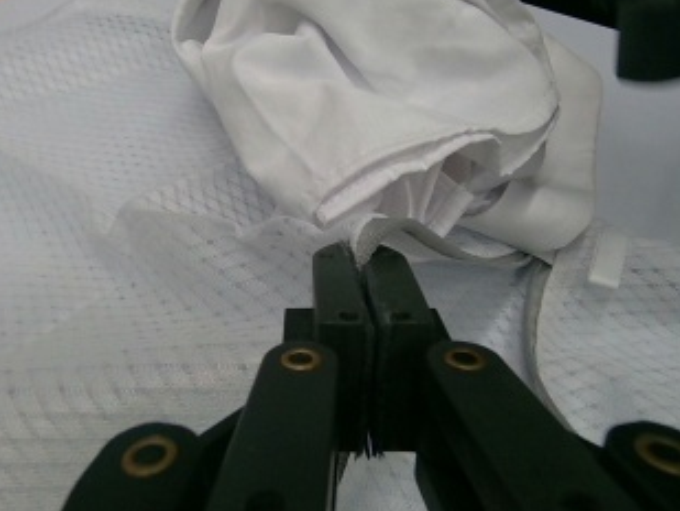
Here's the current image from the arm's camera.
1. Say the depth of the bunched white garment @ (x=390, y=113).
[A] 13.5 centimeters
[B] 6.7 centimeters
A
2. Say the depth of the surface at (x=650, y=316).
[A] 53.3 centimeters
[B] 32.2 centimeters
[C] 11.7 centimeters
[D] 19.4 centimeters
D
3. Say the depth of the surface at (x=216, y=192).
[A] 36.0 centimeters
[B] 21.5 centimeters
B
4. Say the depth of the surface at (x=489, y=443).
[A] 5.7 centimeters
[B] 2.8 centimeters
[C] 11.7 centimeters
A
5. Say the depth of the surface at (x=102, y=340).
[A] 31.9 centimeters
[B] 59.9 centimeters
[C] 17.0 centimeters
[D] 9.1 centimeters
C
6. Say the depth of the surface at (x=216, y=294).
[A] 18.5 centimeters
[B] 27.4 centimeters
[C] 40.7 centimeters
A
